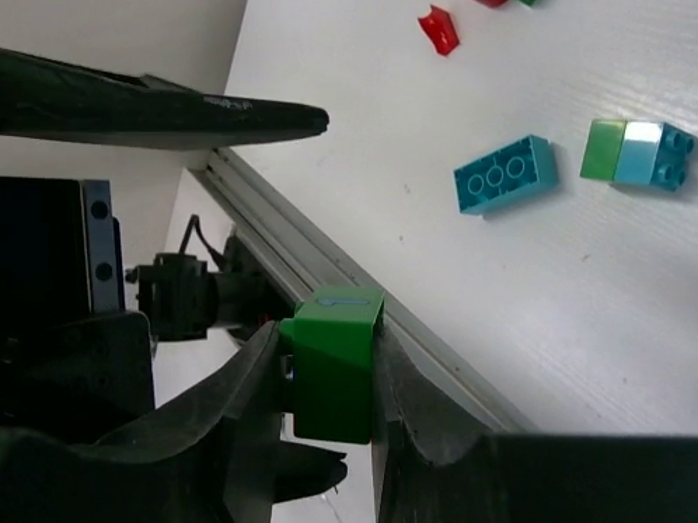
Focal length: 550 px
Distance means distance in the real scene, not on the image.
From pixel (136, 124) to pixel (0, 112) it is 28 mm.
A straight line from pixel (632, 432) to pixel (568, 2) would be 261 mm long.
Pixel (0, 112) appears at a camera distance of 115 mm.
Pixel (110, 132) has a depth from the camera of 120 mm.
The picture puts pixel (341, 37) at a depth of 528 mm.
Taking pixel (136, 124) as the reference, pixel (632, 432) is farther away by 190 mm.
